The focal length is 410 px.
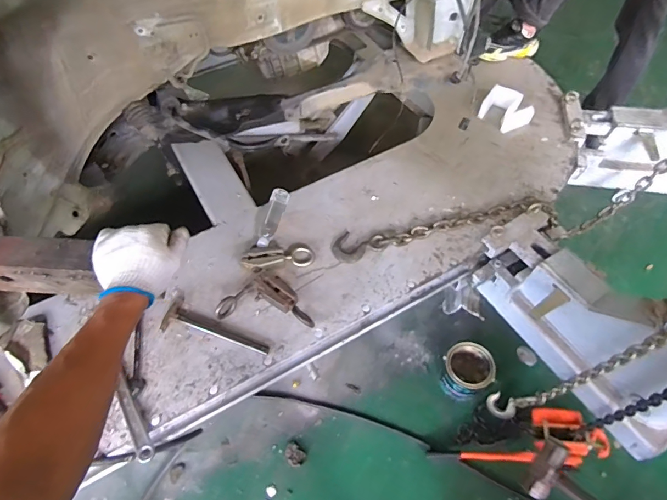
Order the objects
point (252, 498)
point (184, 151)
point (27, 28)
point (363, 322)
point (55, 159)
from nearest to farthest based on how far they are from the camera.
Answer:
point (27, 28)
point (55, 159)
point (363, 322)
point (252, 498)
point (184, 151)

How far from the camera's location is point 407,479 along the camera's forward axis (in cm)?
135.7

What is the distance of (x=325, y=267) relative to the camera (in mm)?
1206

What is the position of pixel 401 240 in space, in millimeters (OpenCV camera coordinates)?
(201, -25, 1230)

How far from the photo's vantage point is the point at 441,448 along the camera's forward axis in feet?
4.60

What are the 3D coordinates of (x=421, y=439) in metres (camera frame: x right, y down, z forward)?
(0.307, 0.662, 1.415)

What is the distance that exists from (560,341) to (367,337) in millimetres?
701

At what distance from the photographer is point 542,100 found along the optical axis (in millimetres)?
1626

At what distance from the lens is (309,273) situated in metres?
1.20

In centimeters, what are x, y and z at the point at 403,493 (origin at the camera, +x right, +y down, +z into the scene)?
(23.1, 81.0, 134.0)

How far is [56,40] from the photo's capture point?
0.71m

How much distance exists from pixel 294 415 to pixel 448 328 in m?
0.70

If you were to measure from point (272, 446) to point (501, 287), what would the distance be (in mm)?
961

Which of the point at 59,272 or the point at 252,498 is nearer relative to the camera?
the point at 59,272

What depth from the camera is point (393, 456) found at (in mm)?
1388

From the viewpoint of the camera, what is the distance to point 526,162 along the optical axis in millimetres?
1403

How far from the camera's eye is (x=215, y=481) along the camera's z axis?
1405 mm

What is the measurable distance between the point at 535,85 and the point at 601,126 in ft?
1.01

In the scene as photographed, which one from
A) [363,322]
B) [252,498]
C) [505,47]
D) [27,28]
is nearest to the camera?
[27,28]

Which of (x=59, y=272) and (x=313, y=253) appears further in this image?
(x=313, y=253)

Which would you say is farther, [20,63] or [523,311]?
[523,311]

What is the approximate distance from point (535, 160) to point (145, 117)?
1.20m

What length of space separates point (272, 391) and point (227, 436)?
222 millimetres
